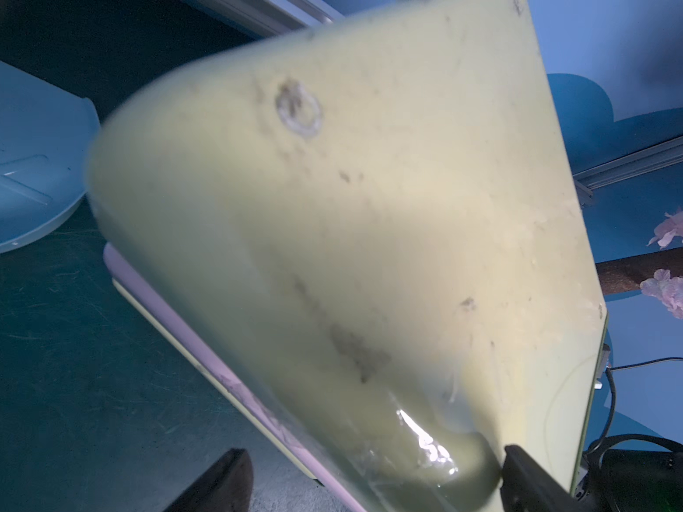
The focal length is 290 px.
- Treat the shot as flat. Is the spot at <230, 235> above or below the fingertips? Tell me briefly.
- In the shot, the spot at <230, 235> is above the fingertips.
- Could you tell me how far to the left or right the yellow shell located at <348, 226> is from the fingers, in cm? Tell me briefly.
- Estimate: 0.6 centimeters to the left.
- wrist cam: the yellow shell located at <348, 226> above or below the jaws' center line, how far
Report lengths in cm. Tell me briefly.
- 6.9 centimeters up in the tool frame.
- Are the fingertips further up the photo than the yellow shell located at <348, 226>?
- No.
